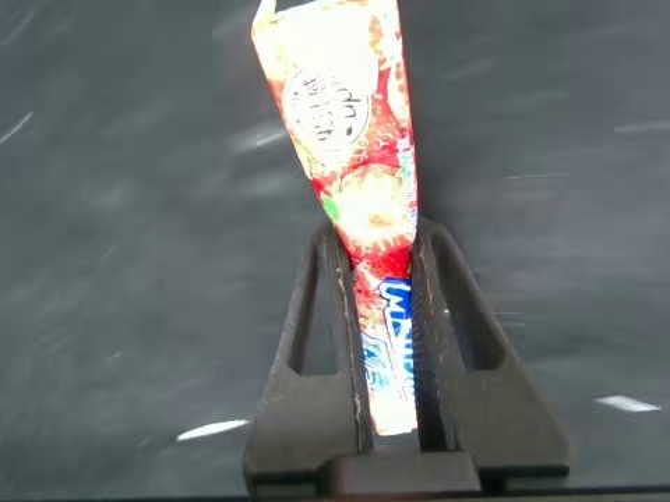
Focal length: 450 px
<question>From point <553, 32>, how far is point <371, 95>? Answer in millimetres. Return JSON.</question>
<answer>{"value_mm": 115}</answer>
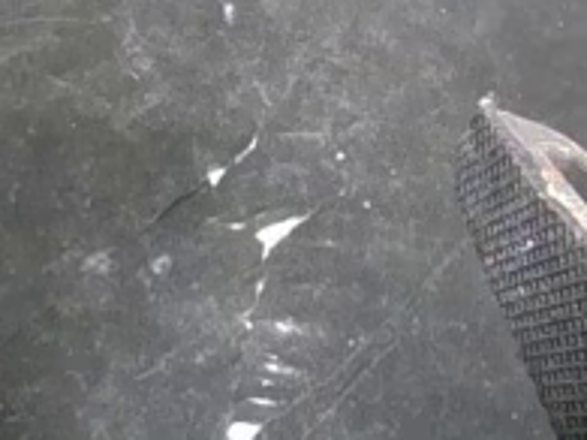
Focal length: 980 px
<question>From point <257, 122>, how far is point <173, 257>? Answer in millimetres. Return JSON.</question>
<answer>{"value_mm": 41}</answer>
